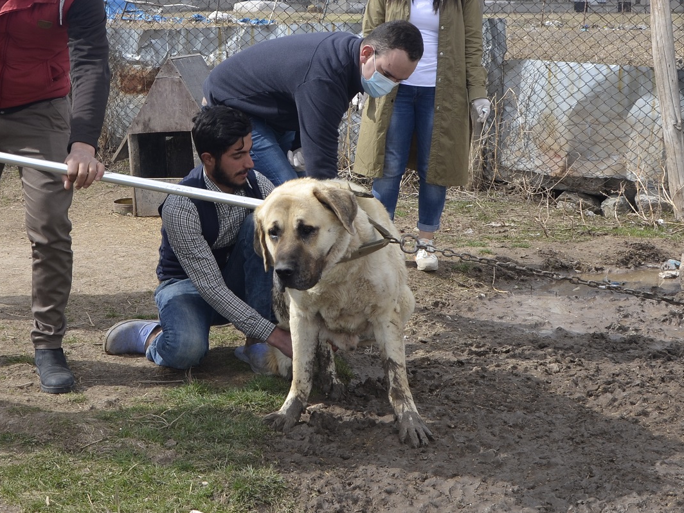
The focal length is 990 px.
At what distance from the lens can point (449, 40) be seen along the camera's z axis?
578 cm

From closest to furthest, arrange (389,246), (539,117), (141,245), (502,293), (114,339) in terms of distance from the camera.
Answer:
(389,246) < (114,339) < (502,293) < (141,245) < (539,117)

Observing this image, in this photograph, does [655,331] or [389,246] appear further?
[655,331]

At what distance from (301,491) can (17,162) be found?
1559mm

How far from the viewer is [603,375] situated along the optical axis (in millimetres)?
4532

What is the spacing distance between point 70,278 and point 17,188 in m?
4.96

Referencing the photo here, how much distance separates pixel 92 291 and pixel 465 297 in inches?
84.0

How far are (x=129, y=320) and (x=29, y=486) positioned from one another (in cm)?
169

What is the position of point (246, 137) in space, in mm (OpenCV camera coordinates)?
(-392, -486, 4013)

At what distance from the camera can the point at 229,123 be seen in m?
3.97

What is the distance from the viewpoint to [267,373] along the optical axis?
173 inches

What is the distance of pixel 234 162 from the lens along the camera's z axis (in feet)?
13.2

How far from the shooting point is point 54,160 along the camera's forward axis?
418cm

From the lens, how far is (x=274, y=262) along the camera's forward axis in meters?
3.38

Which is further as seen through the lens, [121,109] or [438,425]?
[121,109]

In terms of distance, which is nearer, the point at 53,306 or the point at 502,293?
the point at 53,306

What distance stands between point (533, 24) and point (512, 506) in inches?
315

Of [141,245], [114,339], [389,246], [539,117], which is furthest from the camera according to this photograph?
[539,117]

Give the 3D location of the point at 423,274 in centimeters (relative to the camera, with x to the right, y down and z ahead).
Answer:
(48, 10, 604)

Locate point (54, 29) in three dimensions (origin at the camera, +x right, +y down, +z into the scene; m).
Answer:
(-1.18, -0.93, 3.92)

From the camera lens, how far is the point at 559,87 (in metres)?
8.31

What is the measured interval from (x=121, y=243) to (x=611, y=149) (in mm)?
3999

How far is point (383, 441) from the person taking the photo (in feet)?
12.2
